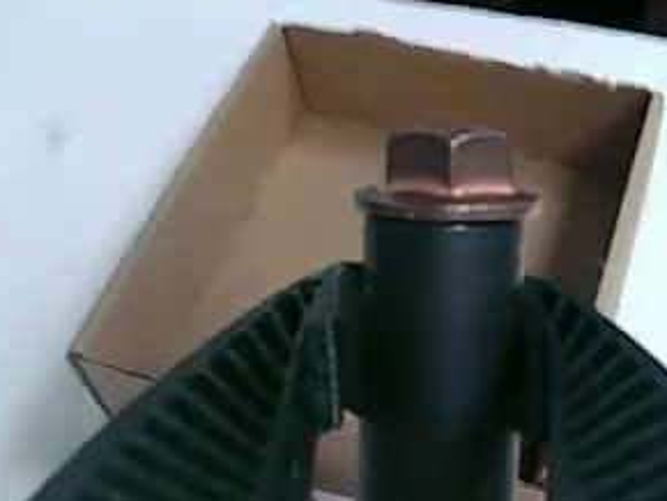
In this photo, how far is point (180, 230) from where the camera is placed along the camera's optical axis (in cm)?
36.9

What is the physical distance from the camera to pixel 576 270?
371mm

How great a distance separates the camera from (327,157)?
42.3cm

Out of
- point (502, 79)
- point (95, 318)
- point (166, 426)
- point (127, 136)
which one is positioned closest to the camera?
point (166, 426)

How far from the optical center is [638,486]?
0.10m

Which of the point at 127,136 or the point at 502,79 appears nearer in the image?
the point at 502,79

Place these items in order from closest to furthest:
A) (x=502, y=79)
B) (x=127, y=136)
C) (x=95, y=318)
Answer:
(x=95, y=318)
(x=502, y=79)
(x=127, y=136)

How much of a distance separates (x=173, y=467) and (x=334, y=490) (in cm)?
24.1

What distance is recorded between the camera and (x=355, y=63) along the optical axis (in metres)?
0.40

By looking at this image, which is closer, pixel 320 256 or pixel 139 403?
pixel 139 403

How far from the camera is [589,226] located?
38.2 centimetres

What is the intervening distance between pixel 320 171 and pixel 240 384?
12.10 inches

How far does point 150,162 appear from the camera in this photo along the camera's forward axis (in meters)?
0.44

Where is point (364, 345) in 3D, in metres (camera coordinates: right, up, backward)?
(0.004, -0.012, -0.130)

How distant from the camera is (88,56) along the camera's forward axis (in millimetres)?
481

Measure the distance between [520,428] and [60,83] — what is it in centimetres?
38.0

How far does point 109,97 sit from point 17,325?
0.11 meters

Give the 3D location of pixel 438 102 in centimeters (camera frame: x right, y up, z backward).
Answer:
(4.1, 5.8, -40.3)

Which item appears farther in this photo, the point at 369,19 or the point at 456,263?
the point at 369,19

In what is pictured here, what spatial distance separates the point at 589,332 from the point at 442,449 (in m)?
0.02

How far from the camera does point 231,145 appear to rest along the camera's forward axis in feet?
1.27

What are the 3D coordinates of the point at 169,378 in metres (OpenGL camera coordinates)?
(-0.017, -0.013, -0.115)

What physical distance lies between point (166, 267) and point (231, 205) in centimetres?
4.2
